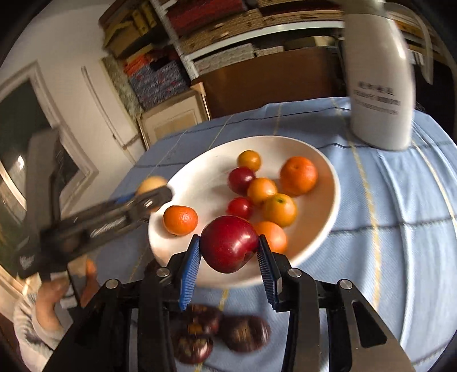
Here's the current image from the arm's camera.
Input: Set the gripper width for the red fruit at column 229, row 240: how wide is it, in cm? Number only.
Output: 3.9
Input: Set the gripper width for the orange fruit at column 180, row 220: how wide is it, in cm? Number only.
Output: 4.5
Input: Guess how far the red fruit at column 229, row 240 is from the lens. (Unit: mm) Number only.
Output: 109
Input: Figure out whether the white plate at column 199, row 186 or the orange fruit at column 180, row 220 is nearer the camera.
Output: orange fruit
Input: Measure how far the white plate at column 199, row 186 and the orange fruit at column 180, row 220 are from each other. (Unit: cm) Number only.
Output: 10.5
